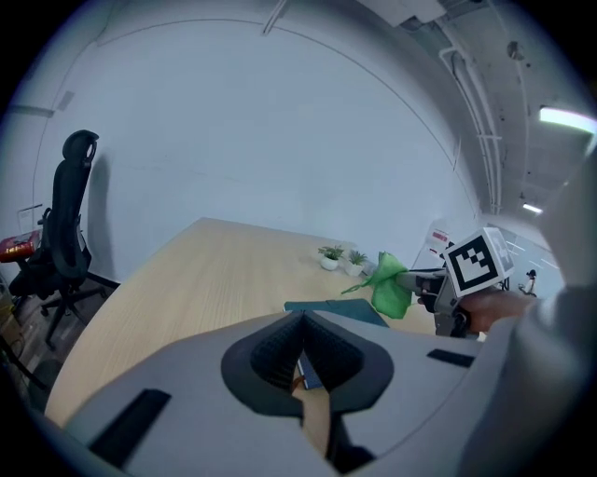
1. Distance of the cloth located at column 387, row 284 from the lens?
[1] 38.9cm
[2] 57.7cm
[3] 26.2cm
3
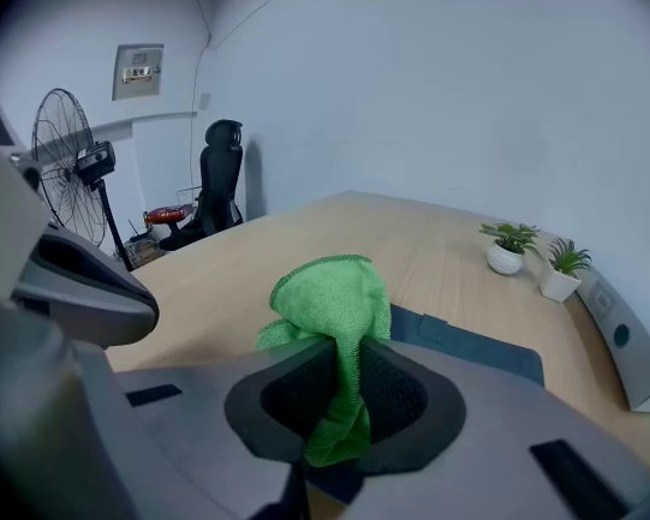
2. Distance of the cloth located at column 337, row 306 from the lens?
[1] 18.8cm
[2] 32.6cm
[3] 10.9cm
3
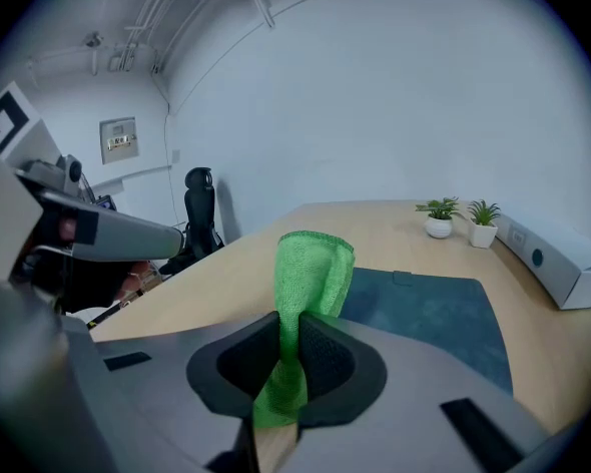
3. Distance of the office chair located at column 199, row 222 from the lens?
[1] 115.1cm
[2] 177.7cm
1
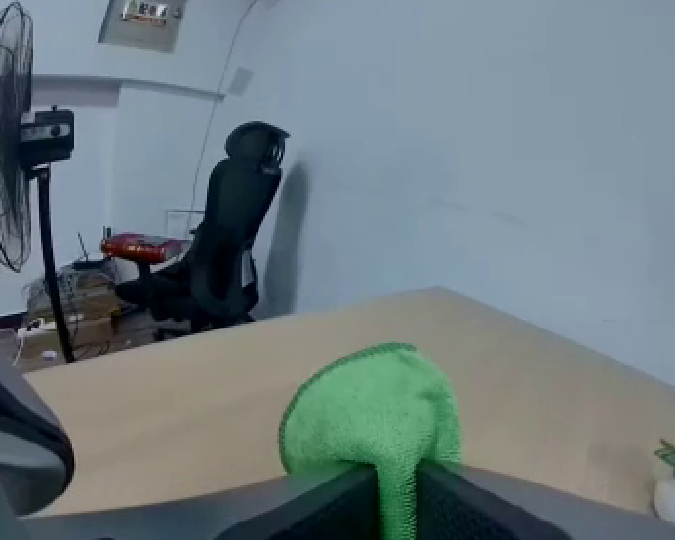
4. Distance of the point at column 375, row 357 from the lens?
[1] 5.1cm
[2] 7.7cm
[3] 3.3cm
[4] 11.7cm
4
